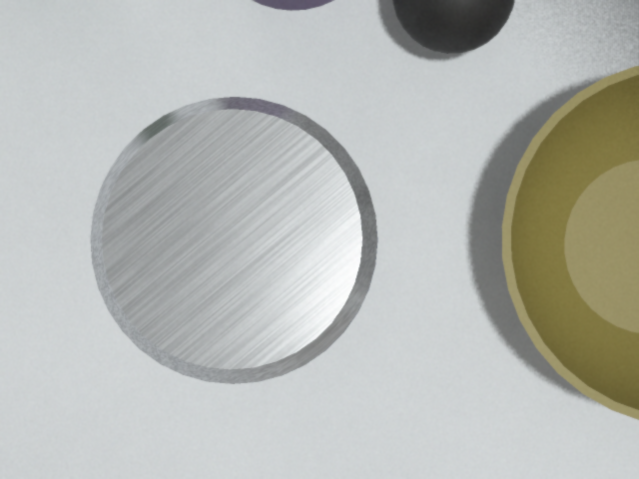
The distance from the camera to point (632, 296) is 0.34 m.
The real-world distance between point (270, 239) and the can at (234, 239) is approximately 0.01 m.
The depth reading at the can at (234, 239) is 0.24 m.
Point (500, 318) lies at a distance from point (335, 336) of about 0.12 m.
